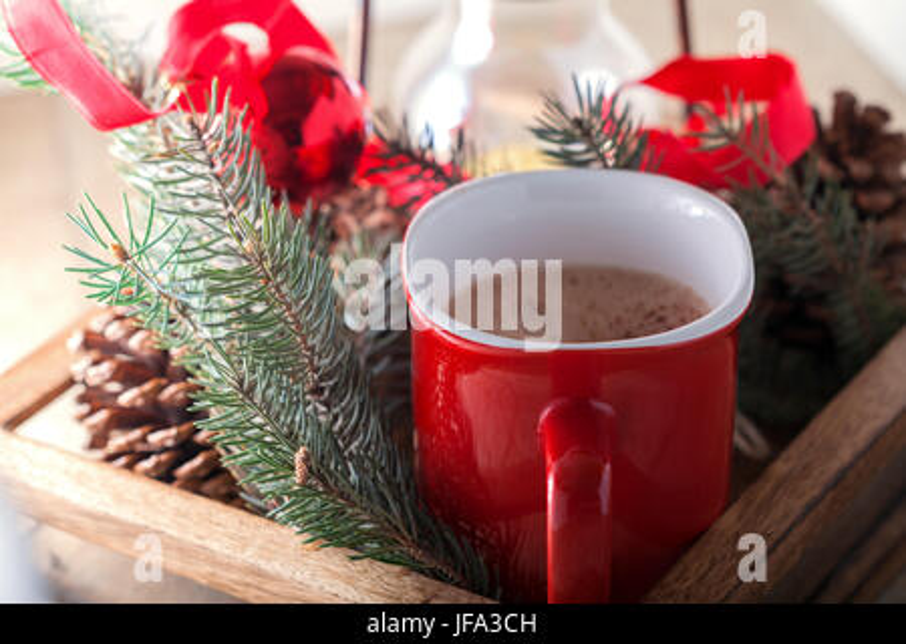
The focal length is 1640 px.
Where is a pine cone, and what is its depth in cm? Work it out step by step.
Position in the image: (143, 409)
Edges: (83, 329), (238, 506)
Span in the image = sqrt((238 - 83)^2 + (506 - 329)^2) = 235 px
Physical span: about 7.3 cm
Depth = focal length * physical span / span in the image = 1640 * 7.3 / 235 = 50.9 cm
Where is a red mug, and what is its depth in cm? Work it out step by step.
Position in the image: (576, 411)
Edges: (568, 600), (584, 174)
Span in the image = sqrt((584 - 568)^2 + (600 - 174)^2) = 426 px
Physical span: about 11.6 cm
Depth = focal length * physical span / span in the image = 1640 * 11.6 / 426 = 44.7 cm
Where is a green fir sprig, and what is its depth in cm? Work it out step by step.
Position in the image: (266, 343)
Edges: (133, 129), (472, 588)
Span in the image = sqrt((472 - 133)^2 + (588 - 129)^2) = 571 px
Physical span: about 15.8 cm
Depth = focal length * physical span / span in the image = 1640 * 15.8 / 571 = 45.4 cm
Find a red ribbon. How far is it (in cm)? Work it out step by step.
Position in the image: (715, 91)
Edges: (651, 135), (806, 99)
Span in the image = sqrt((806 - 651)^2 + (135 - 99)^2) = 159 px
Physical span: about 5.2 cm
Depth = focal length * physical span / span in the image = 1640 * 5.2 / 159 = 53.6 cm
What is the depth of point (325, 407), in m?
0.471
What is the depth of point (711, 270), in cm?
46.7
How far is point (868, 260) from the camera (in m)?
0.550
